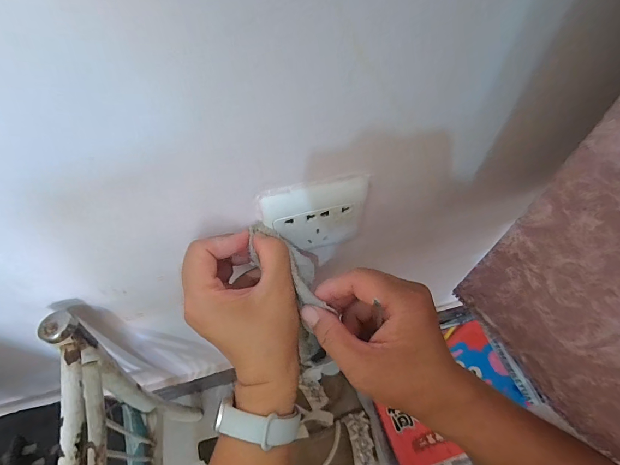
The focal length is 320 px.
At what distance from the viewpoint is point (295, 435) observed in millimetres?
220

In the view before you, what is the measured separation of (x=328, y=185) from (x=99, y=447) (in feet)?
0.970

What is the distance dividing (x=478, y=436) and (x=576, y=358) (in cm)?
7.7

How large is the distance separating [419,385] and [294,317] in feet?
0.299

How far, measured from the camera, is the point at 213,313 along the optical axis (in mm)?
214

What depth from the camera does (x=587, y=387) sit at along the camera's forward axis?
8.05 inches

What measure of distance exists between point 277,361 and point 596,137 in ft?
0.698

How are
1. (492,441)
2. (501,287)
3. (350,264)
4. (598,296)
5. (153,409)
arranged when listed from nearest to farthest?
(598,296) → (492,441) → (501,287) → (350,264) → (153,409)

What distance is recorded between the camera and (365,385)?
0.204 metres

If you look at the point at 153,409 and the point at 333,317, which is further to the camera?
the point at 153,409

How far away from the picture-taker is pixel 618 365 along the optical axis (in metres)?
0.173

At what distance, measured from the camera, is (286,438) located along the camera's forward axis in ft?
0.702

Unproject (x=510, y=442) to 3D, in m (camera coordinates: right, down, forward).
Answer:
(0.125, 0.131, 0.203)

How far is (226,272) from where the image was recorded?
269mm

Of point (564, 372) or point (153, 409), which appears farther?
point (153, 409)

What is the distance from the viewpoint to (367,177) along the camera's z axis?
24.0cm

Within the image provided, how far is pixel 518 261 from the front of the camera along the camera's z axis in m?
0.218

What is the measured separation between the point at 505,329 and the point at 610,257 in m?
0.120

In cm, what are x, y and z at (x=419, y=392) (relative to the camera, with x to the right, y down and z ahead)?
(6.6, 9.7, 19.6)

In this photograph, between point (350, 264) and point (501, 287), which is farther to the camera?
point (350, 264)

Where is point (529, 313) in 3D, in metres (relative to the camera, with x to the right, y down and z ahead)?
(0.156, 0.057, 0.231)

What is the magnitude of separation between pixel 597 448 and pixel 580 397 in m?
0.050

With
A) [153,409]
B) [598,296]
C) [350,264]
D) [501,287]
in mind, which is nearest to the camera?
[598,296]
